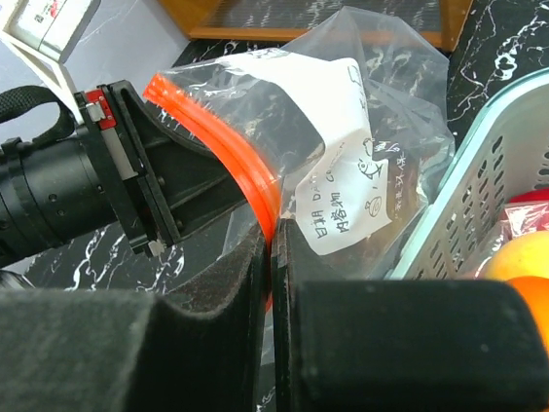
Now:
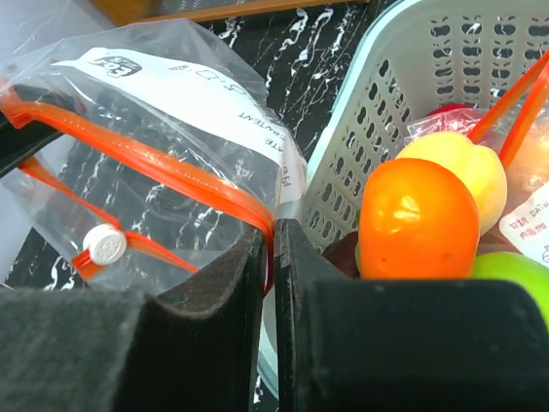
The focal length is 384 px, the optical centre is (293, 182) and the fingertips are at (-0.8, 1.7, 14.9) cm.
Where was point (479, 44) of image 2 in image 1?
out of view
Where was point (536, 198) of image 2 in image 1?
out of view
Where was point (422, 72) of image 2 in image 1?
[531, 151]
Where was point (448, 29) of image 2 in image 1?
out of view
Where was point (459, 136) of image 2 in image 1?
out of view
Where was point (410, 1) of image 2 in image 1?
[546, 78]
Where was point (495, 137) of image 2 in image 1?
out of view
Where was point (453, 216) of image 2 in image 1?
out of view
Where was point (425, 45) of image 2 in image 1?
[546, 125]
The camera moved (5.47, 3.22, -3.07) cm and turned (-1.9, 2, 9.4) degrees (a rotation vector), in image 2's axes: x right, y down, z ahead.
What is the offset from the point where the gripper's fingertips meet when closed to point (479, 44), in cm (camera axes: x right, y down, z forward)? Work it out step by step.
In image 1: out of view, so can't triangulate
Estimated depth ≈ 29.1 cm
Right of the camera ≈ 14.2 cm
Down from the camera ≈ -10.6 cm
From the fingertips = (right, down, depth) − fingertips = (14.2, -10.6, 29.1) − (-0.8, 1.7, 14.9) = (15.0, -12.3, 14.2) cm
Would closing now pinch that exact spot? no
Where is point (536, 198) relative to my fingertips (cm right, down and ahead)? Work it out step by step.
In image 1: out of view, so can't triangulate
Estimated depth ≈ 26.6 cm
Right of the camera ≈ 17.0 cm
Down from the camera ≈ 1.1 cm
From the fingertips = (right, down, depth) − fingertips = (17.0, 1.1, 26.6) − (-0.8, 1.7, 14.9) = (17.8, -0.6, 11.7) cm
Would closing now pinch that exact spot? no
